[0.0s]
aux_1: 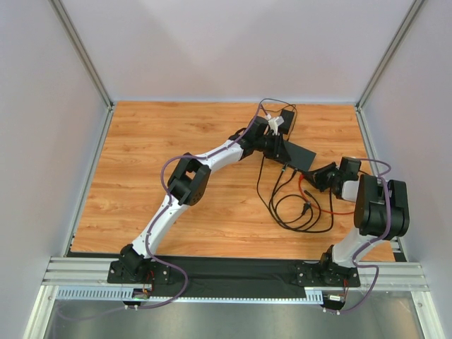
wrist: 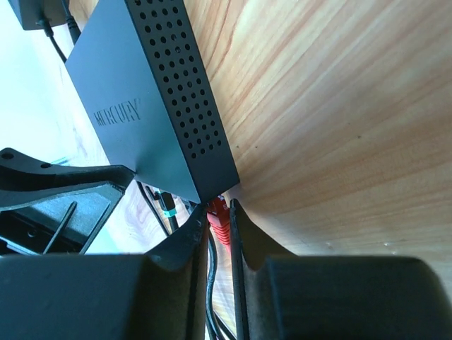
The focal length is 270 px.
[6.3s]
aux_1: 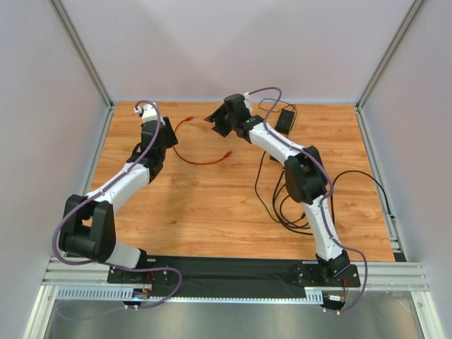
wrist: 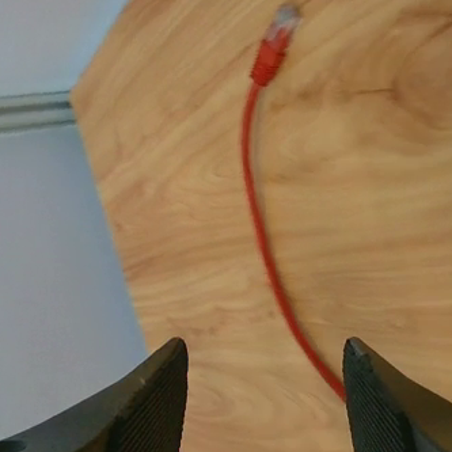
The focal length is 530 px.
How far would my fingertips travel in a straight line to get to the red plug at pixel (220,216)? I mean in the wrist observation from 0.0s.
0.7 cm
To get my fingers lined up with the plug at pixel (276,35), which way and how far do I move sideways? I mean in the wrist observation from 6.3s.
0.4 cm to the right
